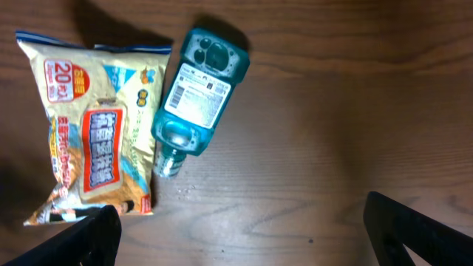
### Distance from the end of the fingers to the snack bag near (93,126), please. Give it in mm.
198 millimeters

### Under 320 millimeters from my fingertips to the blue bottle near (194,93)?
Yes

